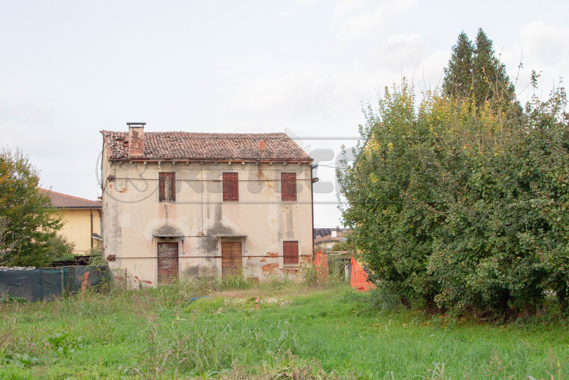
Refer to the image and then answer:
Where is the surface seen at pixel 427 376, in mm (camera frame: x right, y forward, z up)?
(1622, 6389, -2116)

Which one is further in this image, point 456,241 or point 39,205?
point 39,205

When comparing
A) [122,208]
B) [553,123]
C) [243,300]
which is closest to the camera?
[553,123]

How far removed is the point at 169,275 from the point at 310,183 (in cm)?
789

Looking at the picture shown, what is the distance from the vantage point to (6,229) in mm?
23144

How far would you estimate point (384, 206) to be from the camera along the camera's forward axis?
13.7 meters

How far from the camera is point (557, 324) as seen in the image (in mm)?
11155

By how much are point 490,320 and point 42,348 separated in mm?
9363

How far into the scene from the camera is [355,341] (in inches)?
405

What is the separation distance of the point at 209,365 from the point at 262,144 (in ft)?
65.3

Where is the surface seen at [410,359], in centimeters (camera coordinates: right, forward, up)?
(182, 811, -245)

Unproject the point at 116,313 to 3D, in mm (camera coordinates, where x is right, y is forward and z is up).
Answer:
(-4758, 15594, -3487)

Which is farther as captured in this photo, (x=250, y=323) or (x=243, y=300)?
(x=243, y=300)

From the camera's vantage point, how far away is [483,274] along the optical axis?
420 inches

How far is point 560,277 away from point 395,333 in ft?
11.1

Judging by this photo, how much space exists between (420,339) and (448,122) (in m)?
5.22

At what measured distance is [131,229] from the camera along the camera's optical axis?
80.7ft

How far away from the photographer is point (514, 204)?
10.3 meters

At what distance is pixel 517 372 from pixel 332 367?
2.42 m

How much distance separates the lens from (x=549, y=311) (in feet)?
38.1

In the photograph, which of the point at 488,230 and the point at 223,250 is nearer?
the point at 488,230

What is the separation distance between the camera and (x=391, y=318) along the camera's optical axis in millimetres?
14414

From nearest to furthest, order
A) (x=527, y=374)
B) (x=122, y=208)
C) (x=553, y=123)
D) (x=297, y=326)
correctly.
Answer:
(x=527, y=374) → (x=553, y=123) → (x=297, y=326) → (x=122, y=208)
